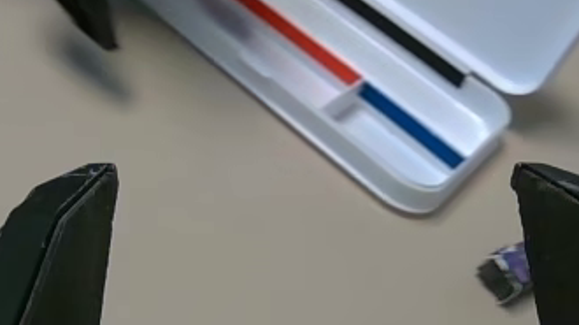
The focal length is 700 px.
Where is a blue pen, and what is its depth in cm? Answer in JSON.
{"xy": [411, 123], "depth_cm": 32.2}
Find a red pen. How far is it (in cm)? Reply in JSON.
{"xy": [260, 16], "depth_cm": 34.2}
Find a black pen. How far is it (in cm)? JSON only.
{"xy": [367, 9], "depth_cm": 34.0}
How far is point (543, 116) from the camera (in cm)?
36.2
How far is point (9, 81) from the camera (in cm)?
29.2
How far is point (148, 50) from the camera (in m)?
0.323
